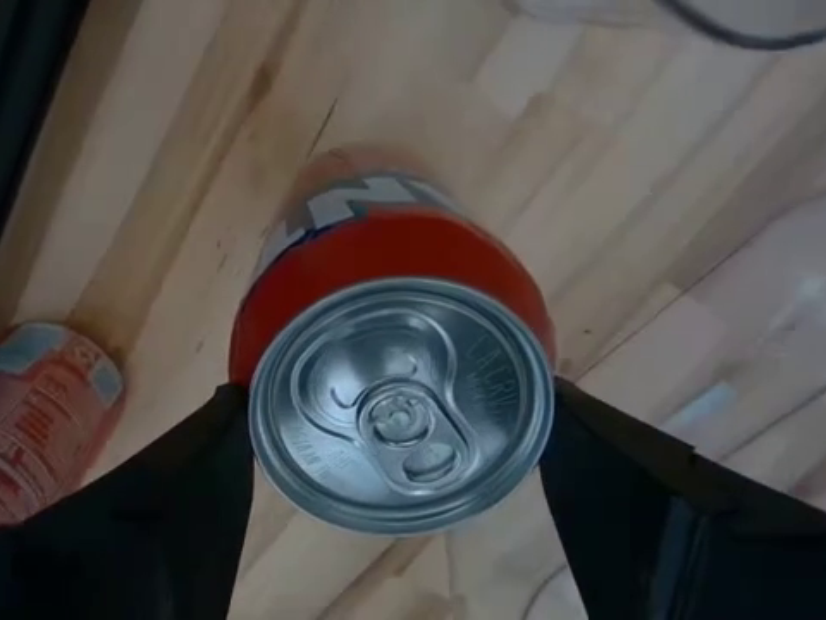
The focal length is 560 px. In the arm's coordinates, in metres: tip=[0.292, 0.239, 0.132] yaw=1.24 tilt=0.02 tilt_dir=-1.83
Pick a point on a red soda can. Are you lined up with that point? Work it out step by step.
Red soda can: pixel (393, 352)
Spot straight below the gripper: (382, 413)
Error right in the picture ≈ 0.001 m
Error up in the picture ≈ 0.016 m
Picture right, in the arm's axes = (cos(yaw), sin(yaw)) = (cos(1.24), sin(1.24)) = (0.325, 0.946)
Picture up, in the arm's axes = (-sin(yaw), cos(yaw)) = (-0.946, 0.325)
Move = error right * picture right + error up * picture up = 0.001 * (0.325, 0.946) + 0.016 * (-0.946, 0.325) = (-0.015, 0.006) m
Target = tip + move = (0.292, 0.239) + (-0.015, 0.006) = (0.277, 0.245) m
Distance to move = sqrt((-0.015)^2 + 0.006^2) = 0.016 m
Lined up (within 0.02 m)? 0.016 < 0.02, so yes
